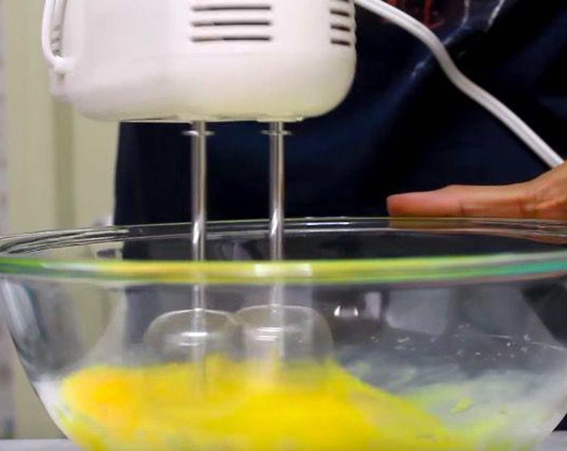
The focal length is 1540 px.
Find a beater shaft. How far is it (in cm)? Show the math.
Location: (277, 189)
Edge pixels: (277, 122), (277, 259)
Size in pixels = 259 - 122 = 137 px
Actual size: about 7.3 cm
Distance from the camera = focal length * actual size / size in pixels = 1540 * 7.3 / 137 = 82.1 cm
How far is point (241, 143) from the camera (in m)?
1.086
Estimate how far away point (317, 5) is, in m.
0.728
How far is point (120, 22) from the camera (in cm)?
74.1
